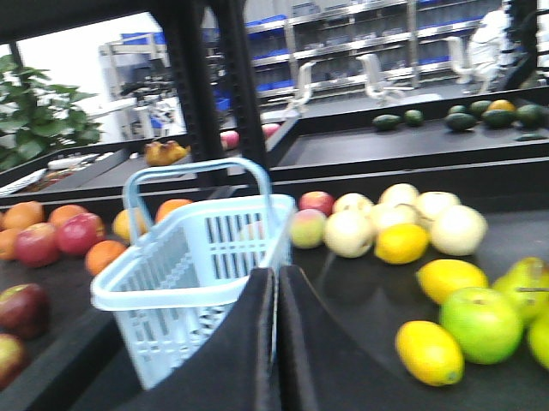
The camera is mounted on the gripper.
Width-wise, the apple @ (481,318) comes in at 0.068 m.
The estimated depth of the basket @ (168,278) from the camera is 0.610 m.
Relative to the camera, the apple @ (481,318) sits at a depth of 0.445 m.
